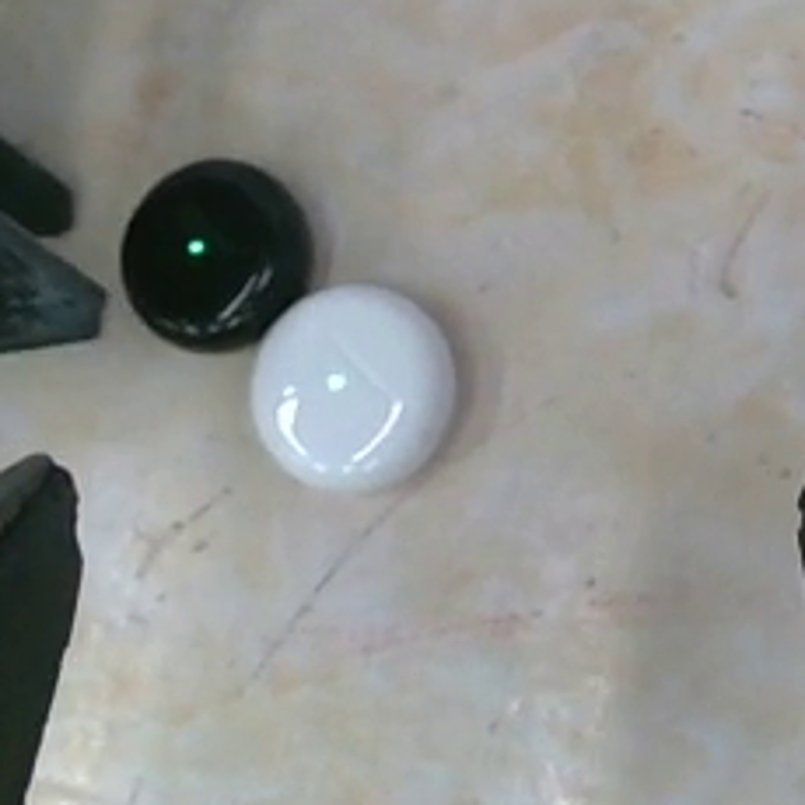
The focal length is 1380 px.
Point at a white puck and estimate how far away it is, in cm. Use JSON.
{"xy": [355, 386], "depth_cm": 31.6}
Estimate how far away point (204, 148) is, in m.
0.36
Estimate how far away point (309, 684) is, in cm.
32.6
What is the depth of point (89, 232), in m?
0.37
